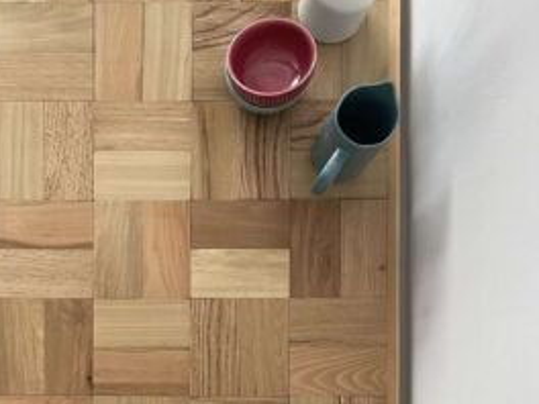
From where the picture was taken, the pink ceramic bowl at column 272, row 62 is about 121.3 cm away.
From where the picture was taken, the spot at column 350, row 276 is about 121.7 cm away.
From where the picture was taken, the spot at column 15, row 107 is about 122.1 cm away.
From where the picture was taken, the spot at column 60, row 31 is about 122.0 cm away.
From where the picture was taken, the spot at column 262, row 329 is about 122.0 cm away.
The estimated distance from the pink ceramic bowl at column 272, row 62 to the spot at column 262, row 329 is 24.5 cm.
